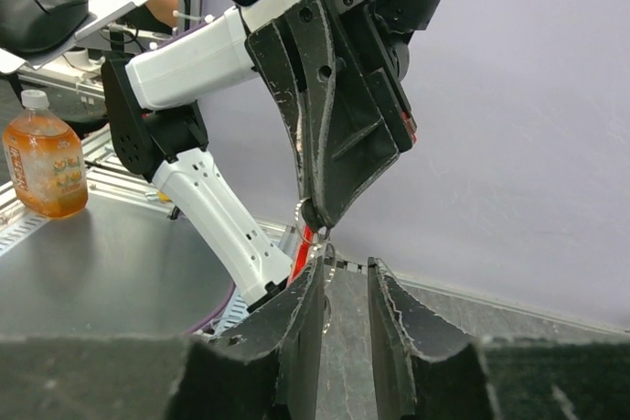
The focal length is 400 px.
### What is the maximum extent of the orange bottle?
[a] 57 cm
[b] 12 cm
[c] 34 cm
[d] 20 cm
d

